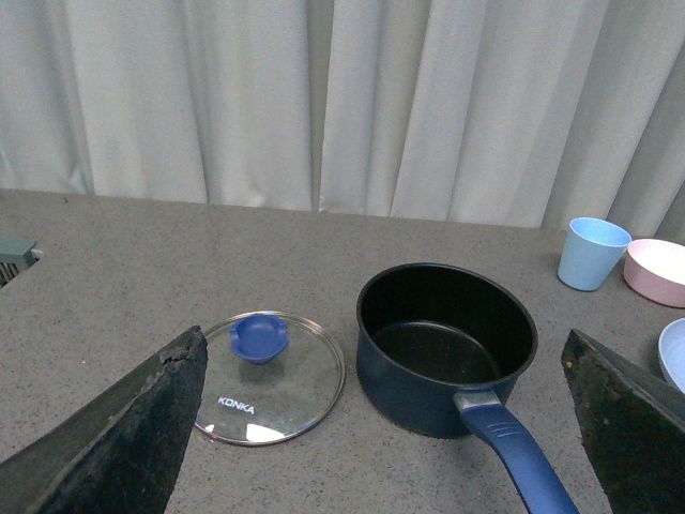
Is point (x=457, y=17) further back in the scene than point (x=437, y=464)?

yes

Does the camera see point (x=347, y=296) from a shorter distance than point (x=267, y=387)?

no

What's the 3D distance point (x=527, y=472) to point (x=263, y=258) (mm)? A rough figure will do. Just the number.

443

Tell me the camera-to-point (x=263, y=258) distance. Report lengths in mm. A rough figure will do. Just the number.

614

